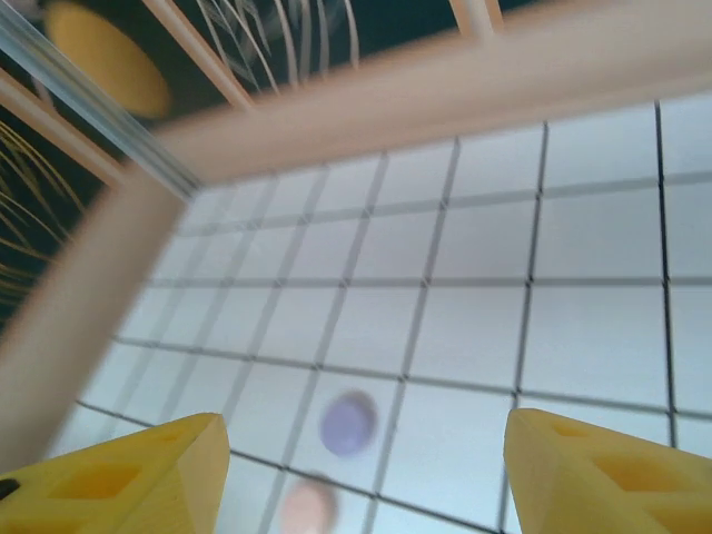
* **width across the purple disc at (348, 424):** 2.0 in
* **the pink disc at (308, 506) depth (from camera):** 14.6 in
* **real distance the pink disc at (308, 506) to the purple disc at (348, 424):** 3.0 in
